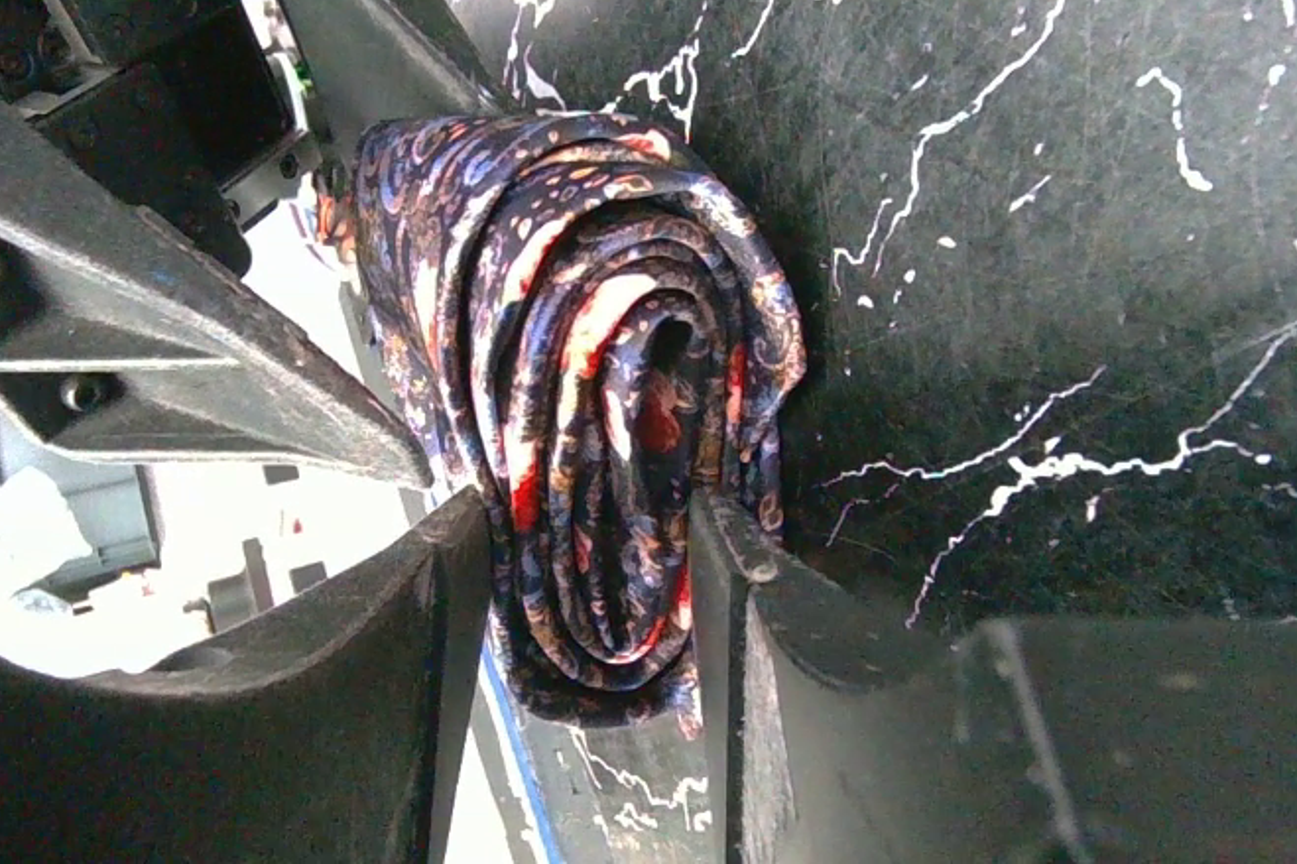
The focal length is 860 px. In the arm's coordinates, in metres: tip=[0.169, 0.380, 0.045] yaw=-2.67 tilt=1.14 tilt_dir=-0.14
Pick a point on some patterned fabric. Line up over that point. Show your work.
Patterned fabric: at (585, 313)
Where the gripper would land: (722, 468)
Offset right in the image ≈ 0.018 m, after correcting for the viewing angle (in raw pixels, the point is left of the landing spot)
Offset up in the image ≈ 0.038 m
Image right, in the arm's axes = (cos(yaw), sin(yaw)) = (cos(-2.67), sin(-2.67)) = (-0.891, -0.454)
Image up, in the arm's axes = (-sin(yaw), cos(yaw)) = (0.454, -0.891)
Move = offset right × image right + offset up × image up = 0.018 × (-0.891, -0.454) + 0.038 × (0.454, -0.891) = (0.001, -0.042) m
New position = tip + move = (0.169, 0.380) + (0.001, -0.042) = (0.170, 0.338) m
Length of the move = √(0.001² + (-0.042)²) = 0.042 m
Lined up to begin with (within 0.02 m)? 0.042 ≥ 0.02, so no
